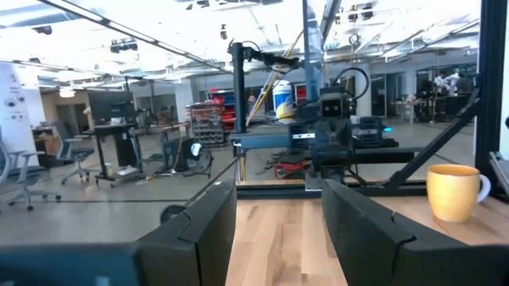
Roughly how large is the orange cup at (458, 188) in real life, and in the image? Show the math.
Actual span ≈ 11.8 cm
Edges: (458, 164), (458, 222)
Span in the image = 222 - 164 = 58 px
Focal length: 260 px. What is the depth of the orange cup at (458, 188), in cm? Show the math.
Depth = focal length · actual span / span in the image = 260 · 11.8 / 58 = 52.9 cm
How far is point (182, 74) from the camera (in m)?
4.94
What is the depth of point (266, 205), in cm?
72.6
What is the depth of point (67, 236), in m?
2.50
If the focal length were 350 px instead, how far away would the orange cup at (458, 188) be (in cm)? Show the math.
Depth = focal length · actual span / span in the image = 350 · 11.8 / 58 = 71.2 cm
